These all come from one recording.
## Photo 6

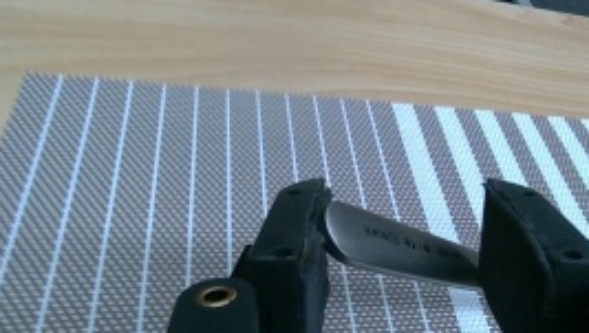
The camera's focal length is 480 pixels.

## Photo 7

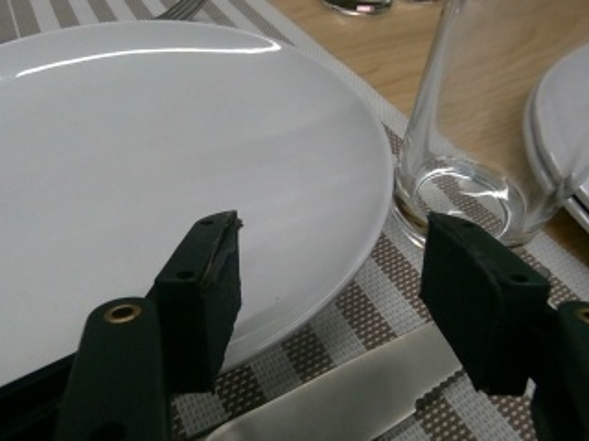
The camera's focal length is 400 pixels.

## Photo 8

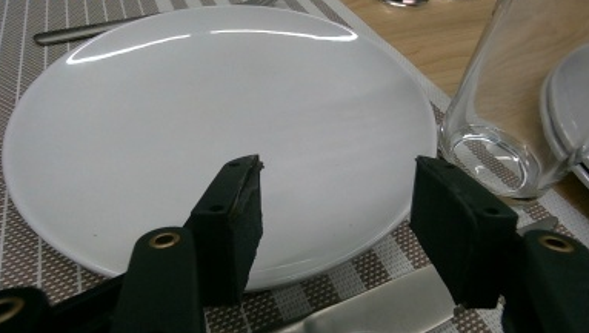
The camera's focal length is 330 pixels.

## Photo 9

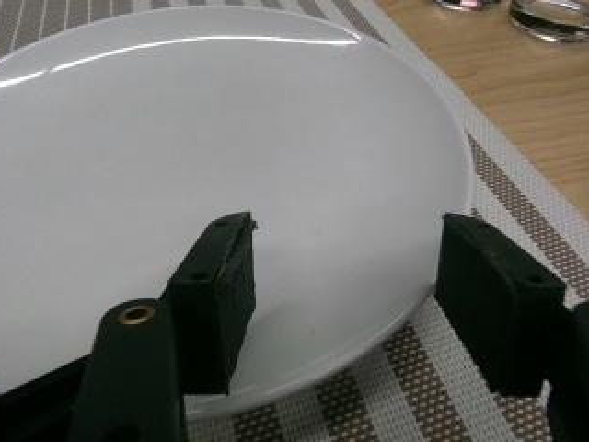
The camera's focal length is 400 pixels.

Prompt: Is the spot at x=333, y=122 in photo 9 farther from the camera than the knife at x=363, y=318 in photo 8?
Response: Yep.

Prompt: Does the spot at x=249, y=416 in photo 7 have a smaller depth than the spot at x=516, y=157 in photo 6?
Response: Yep.

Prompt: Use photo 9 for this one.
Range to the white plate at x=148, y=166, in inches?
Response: ~6.1 inches.

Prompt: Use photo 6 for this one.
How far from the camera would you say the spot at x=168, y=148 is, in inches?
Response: ~7.4 inches.

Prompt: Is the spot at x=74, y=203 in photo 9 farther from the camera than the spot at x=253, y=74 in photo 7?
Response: Nope.

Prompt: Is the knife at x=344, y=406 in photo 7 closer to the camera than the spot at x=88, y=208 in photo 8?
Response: Yep.

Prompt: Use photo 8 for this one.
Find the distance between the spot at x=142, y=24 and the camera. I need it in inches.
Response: ~8.3 inches.

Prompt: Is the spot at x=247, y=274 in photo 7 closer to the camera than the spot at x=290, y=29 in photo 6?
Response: Yep.

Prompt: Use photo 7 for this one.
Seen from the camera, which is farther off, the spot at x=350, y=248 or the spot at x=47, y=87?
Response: The spot at x=47, y=87.

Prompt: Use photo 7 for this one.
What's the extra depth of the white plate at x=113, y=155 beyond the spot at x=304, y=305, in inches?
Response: ~2.1 inches.

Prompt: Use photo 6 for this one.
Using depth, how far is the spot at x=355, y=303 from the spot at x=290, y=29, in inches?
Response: ~6.1 inches.

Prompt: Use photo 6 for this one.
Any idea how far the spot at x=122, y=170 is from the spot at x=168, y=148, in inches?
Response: ~0.7 inches.

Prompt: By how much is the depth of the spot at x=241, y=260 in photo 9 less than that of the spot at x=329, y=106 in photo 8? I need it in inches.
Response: 4.3 inches.

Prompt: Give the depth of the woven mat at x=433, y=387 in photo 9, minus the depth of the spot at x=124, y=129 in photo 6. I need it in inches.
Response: -3.3 inches.

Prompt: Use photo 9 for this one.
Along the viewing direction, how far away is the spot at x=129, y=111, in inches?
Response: ~6.9 inches.

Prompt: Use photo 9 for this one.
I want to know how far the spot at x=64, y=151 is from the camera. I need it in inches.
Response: ~6.2 inches.

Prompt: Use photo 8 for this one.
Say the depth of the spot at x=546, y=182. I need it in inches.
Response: ~5.5 inches.

